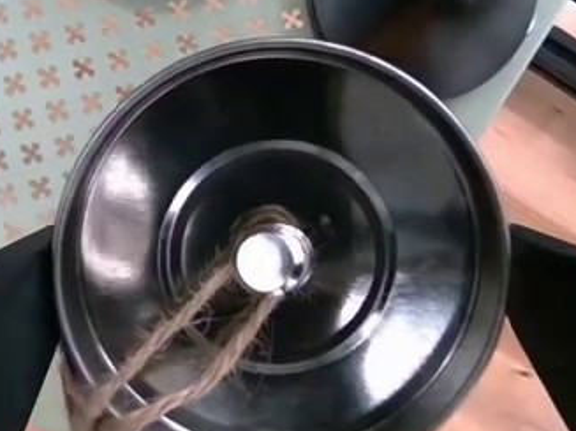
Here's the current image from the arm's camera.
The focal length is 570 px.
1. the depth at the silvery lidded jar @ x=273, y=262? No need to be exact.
Approximately 9 cm
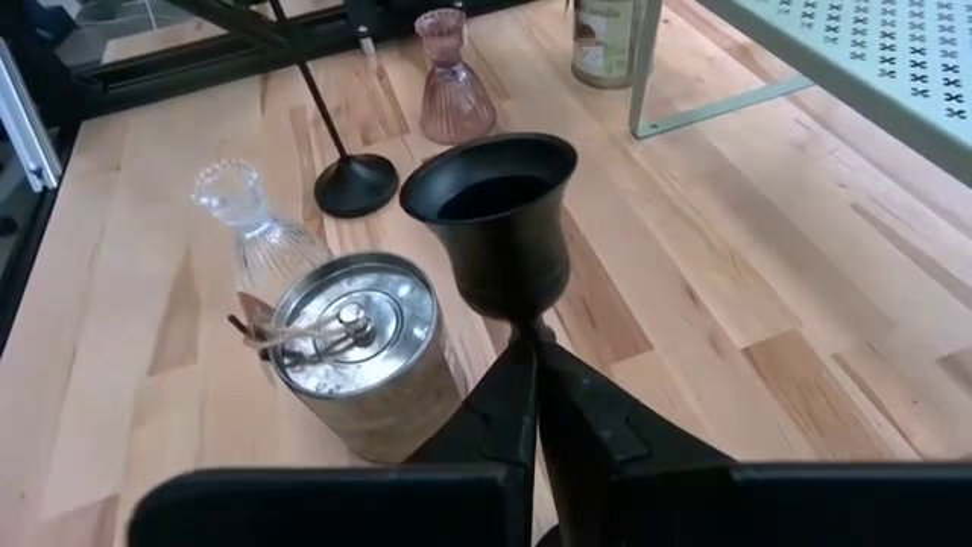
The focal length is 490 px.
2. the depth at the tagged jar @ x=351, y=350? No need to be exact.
Approximately 21 cm
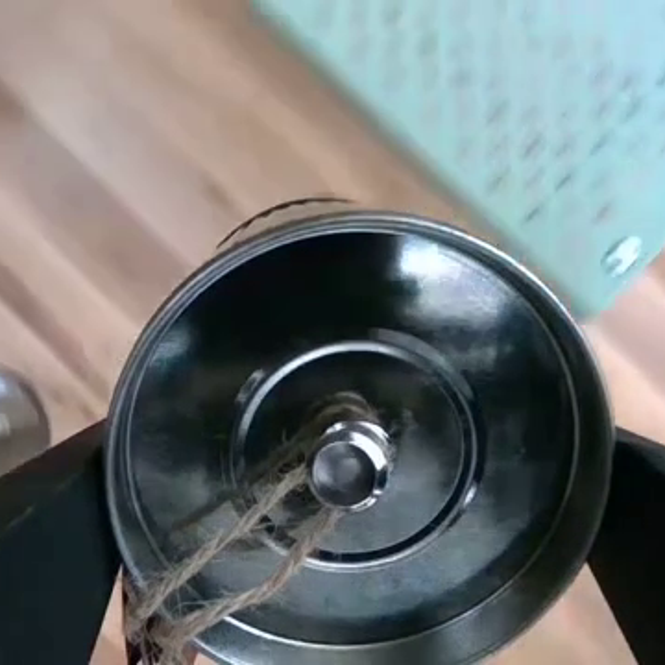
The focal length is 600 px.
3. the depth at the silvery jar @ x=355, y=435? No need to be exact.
Approximately 8 cm
